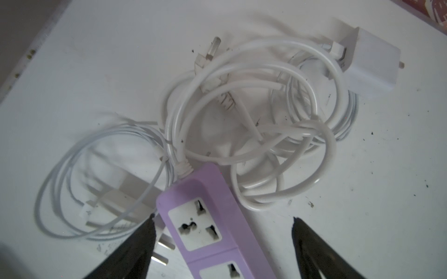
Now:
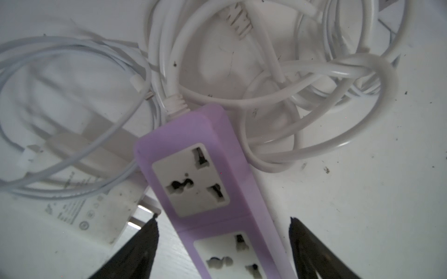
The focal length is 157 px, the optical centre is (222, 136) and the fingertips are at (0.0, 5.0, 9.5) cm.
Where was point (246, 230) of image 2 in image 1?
[236, 260]
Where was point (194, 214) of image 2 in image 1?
[198, 248]
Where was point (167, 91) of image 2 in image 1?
[178, 158]
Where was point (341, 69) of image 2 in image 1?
[300, 130]
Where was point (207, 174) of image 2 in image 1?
[205, 219]
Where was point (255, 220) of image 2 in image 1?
[239, 251]
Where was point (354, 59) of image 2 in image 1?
[308, 124]
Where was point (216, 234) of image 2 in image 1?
[215, 263]
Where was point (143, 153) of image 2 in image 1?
[162, 204]
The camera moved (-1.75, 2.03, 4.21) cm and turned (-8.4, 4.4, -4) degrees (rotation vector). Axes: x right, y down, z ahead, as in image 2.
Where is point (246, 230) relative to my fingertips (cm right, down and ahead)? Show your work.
Same point in image 1: (236, 260)
Lens distortion: small
Corrected for the turn = (236, 260) rotated by (8.4, -4.4, 4) degrees = (216, 226)
Disparity in x = 216 - 246 = -30 px
Pixels from centre = 216 - 222 = -6 px
Depth = (focal length · move right - pixels from centre · move ahead) / disparity = (157 · (-1.75) - (-6) · 4.21) / (-30) = (-274.75 - (-25.26)) / (-30) = -249.49 / (-30) = 8.3 cm
Right of the camera ≈ 1.3 cm
Down from the camera ≈ 4.7 cm
From the fingertips = (right, down, depth) - fingertips = (1.3, 4.7, 8.3) - (0.0, 5.0, 9.5) = (1.3, -0.3, -1.2) cm
Between the fingers? yes
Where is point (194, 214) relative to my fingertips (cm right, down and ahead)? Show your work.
Same point in image 1: (198, 248)
Lens distortion: small
Corrected for the turn = (198, 248) rotated by (8.4, -4.4, 4) degrees = (182, 216)
Disparity in x = 182 - 194 = -12 px
Pixels from centre = 182 - 222 = -40 px
Depth = (focal length · move right - pixels from centre · move ahead) / disparity = (157 · (-1.75) - (-40) · 4.21) / (-12) = (-274.75 - (-168.4)) / (-12) = -106.35 / (-12) = 8.9 cm
Right of the camera ≈ -1.6 cm
Down from the camera ≈ 4.2 cm
From the fingertips = (right, down, depth) - fingertips = (-1.6, 4.2, 8.9) - (0.0, 5.0, 9.5) = (-1.6, -0.8, -0.6) cm
Between the fingers? maybe
